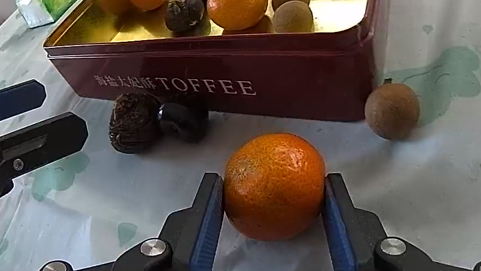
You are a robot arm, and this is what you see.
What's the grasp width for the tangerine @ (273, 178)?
34 mm

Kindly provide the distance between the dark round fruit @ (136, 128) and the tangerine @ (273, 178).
98 mm

